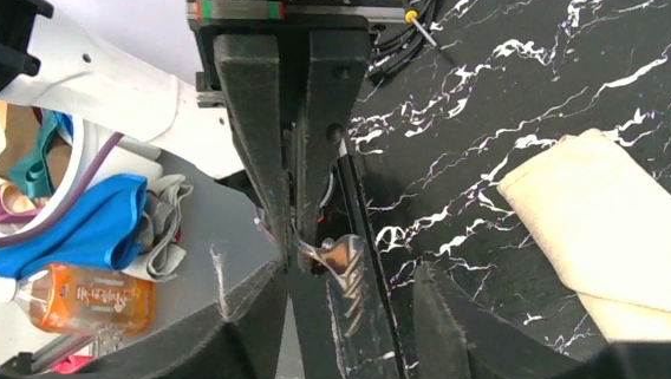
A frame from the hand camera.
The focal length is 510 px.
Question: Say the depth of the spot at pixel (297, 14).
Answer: roughly 18.7 centimeters

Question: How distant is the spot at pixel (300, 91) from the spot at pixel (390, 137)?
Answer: roughly 37.7 centimeters

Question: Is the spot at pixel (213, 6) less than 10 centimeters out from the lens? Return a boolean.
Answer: false

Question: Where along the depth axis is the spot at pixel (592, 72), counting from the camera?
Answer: roughly 43.9 centimeters

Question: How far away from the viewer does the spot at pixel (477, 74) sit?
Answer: roughly 52.0 centimeters

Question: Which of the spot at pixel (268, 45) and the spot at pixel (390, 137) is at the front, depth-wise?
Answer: the spot at pixel (268, 45)

